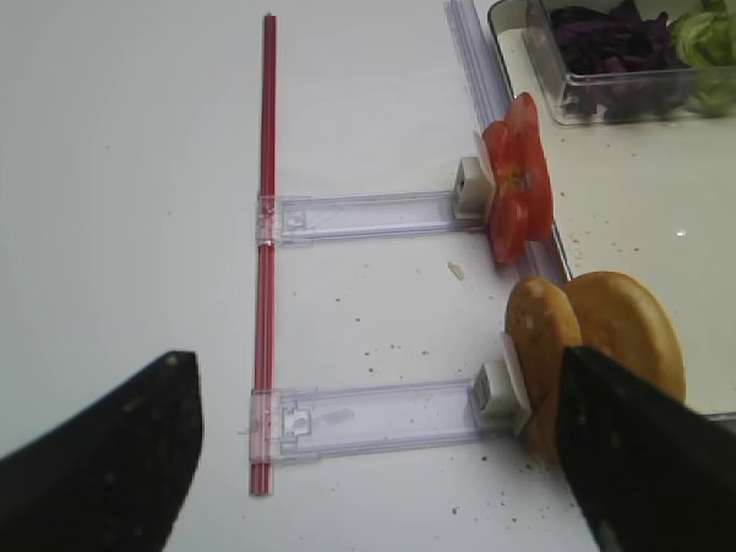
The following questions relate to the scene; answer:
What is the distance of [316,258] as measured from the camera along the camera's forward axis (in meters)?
0.390

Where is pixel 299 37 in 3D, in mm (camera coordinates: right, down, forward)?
(-59, -204, 508)

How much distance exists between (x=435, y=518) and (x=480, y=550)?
26mm

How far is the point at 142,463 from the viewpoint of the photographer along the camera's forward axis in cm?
8.6

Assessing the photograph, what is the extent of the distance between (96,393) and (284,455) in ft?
0.372

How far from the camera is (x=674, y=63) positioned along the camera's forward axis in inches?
18.00

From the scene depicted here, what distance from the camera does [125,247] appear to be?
0.394 metres

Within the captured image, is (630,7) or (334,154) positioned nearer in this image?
(334,154)

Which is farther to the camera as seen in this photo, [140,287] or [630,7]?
[630,7]

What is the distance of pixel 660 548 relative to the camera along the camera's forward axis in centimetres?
7.5

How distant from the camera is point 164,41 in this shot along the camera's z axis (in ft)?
1.658

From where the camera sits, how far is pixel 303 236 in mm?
399

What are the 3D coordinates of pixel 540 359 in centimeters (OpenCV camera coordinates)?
(7.9, 3.8, 27.7)

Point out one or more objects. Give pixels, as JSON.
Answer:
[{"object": "clear plastic holder", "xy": [375, 415]}]

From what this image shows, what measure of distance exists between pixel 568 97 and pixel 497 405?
0.247 m

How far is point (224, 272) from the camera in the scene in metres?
0.384

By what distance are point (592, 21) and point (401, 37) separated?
0.510 feet

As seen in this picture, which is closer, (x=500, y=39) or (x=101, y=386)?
(x=101, y=386)
